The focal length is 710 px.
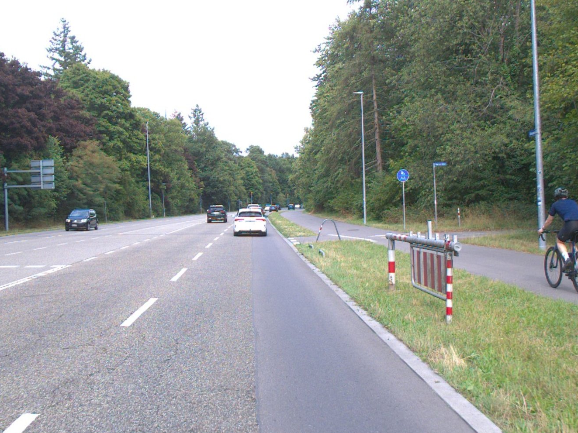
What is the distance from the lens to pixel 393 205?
148ft

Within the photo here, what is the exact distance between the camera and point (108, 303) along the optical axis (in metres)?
11.7

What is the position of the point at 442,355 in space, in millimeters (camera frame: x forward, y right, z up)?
(7613, 1629, -1406)

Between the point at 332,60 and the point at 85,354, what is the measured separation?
66753 millimetres

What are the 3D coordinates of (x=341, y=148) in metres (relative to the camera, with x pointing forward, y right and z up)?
(69.95, 5.17, 6.38)

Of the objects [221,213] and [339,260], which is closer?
[339,260]

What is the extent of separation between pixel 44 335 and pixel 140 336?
1248 millimetres

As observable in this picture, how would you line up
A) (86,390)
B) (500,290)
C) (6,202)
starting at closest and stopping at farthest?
1. (86,390)
2. (500,290)
3. (6,202)

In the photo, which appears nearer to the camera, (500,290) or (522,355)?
(522,355)

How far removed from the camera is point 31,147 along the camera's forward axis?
57.0 metres

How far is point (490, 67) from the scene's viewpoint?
39.1 meters

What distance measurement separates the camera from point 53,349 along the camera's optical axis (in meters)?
7.85

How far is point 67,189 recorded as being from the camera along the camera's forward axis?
67509mm

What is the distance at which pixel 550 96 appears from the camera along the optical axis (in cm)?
1881

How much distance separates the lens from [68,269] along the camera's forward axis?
1831cm

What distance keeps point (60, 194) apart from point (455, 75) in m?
39.4

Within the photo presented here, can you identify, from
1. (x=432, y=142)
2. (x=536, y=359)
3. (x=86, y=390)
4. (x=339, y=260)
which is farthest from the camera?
(x=432, y=142)

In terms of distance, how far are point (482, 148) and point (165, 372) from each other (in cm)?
3013

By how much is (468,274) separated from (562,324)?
5550mm

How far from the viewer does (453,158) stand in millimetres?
35057

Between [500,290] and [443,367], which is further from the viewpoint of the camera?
[500,290]

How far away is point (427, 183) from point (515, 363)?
104 feet

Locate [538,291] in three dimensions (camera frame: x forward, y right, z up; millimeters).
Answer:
(12017, 4168, -1191)
